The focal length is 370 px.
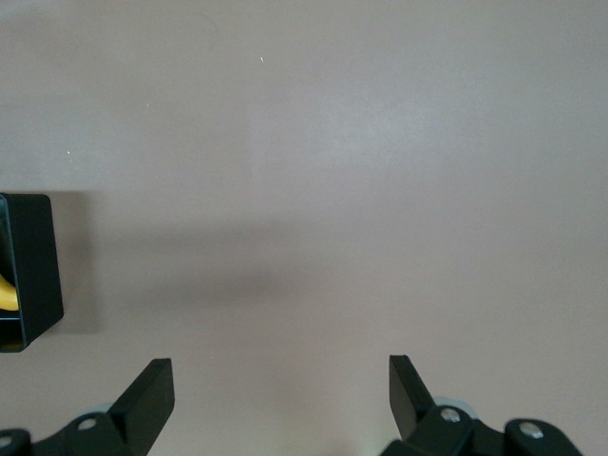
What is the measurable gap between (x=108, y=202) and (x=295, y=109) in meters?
0.349

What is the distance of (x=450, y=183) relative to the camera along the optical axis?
0.600m

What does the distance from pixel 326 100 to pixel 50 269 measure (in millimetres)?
534

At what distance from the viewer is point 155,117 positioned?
591mm

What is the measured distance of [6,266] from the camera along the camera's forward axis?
0.606 metres

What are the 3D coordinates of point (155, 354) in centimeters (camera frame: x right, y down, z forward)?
(-27.2, 22.6, 65.9)

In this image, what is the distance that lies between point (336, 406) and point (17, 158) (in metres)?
0.697

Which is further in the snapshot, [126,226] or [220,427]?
[220,427]

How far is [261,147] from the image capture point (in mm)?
596

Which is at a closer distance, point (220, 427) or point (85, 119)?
point (85, 119)

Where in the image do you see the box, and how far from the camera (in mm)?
(33,267), 564 mm

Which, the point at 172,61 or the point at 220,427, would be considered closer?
the point at 172,61

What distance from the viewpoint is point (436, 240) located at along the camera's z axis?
0.616 metres

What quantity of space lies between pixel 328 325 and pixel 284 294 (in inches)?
3.69

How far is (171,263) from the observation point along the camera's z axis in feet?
2.070

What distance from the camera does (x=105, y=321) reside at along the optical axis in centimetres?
65.1

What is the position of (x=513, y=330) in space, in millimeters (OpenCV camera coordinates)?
(362, 176, 638)

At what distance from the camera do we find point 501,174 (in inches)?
23.47
